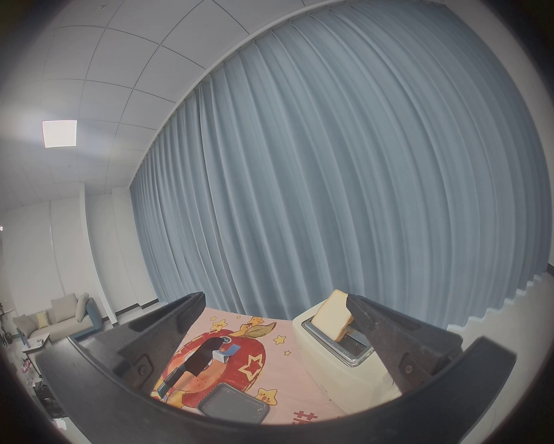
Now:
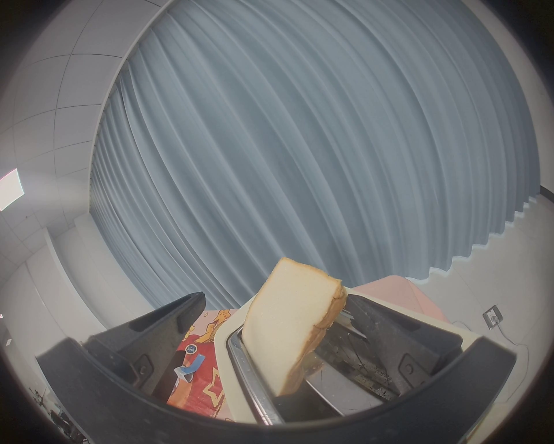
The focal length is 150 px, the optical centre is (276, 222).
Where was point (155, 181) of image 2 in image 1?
[212, 193]
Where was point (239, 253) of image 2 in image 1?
[266, 275]
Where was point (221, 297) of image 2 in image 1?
[232, 307]
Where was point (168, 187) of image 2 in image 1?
[223, 202]
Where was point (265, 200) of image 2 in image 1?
[304, 240]
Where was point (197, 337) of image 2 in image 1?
[231, 332]
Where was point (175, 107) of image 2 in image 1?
[249, 140]
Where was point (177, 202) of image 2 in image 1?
[226, 217]
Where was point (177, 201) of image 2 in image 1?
[227, 215]
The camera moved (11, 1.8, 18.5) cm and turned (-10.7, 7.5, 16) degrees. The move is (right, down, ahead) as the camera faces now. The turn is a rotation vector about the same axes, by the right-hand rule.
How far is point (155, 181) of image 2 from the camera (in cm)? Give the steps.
Same point in image 1: (212, 193)
Lens distortion: too large to triangulate
Depth by eye ≈ 88.2 cm
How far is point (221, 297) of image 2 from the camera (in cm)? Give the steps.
Same point in image 1: (232, 307)
Lens distortion: too large to triangulate
Depth by eye ≈ 124.5 cm
